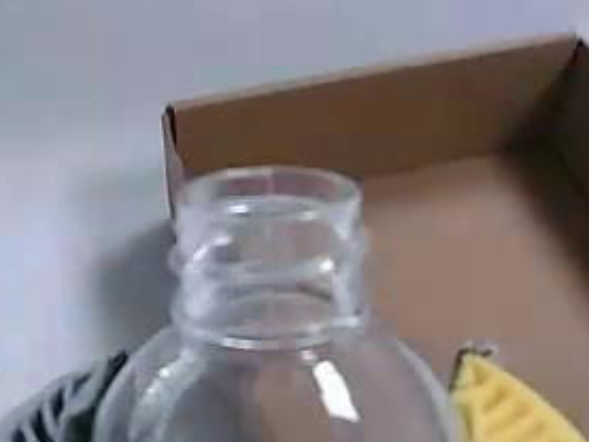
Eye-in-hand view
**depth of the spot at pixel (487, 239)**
Roughly 34.0 centimeters

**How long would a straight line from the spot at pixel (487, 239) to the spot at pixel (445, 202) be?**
Roughly 2.1 centimeters

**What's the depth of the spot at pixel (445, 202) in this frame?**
Roughly 35.0 centimeters

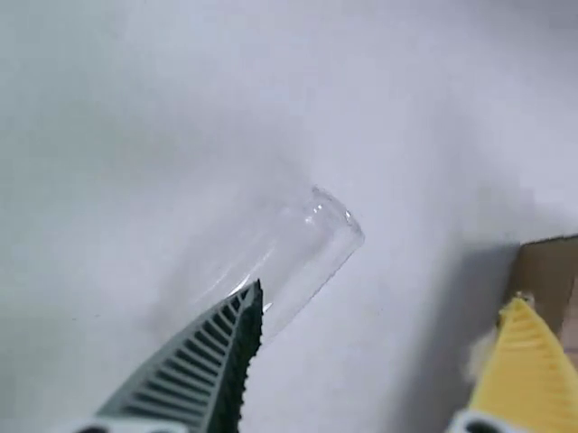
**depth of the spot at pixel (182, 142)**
Roughly 21.6 centimeters

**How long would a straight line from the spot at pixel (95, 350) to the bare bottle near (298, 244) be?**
Roughly 11.6 centimeters

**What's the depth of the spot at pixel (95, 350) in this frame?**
Roughly 20.5 centimeters

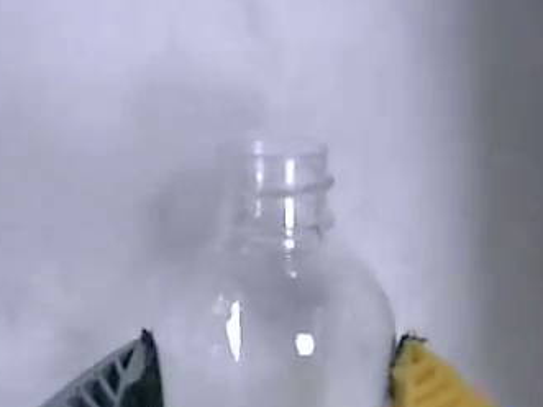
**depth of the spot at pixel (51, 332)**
Roughly 14.0 centimeters

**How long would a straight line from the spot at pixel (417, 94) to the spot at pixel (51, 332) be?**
Roughly 8.1 centimeters

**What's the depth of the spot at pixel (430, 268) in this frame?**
Roughly 13.8 centimeters

